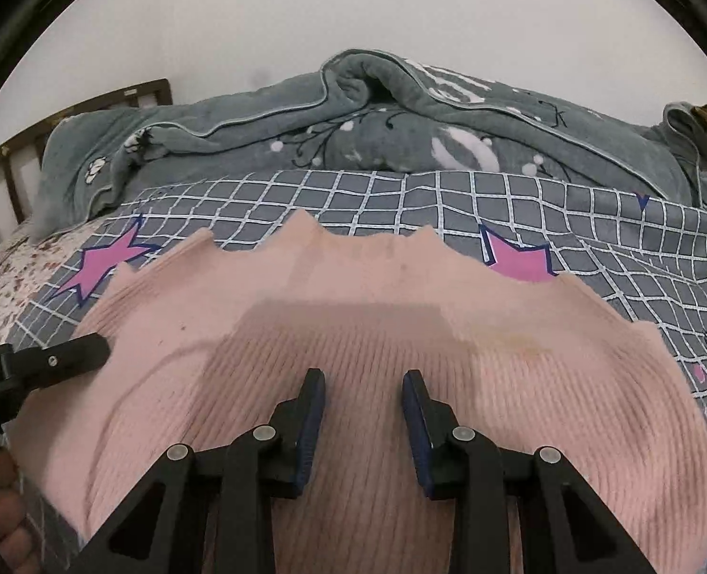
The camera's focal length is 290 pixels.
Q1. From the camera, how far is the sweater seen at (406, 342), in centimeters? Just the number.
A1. 13.9

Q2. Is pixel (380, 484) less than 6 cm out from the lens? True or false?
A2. False

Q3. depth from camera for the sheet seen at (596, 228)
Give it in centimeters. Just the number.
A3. 26.8

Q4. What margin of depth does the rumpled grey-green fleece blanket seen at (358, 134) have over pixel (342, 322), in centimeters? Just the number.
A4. 20.7

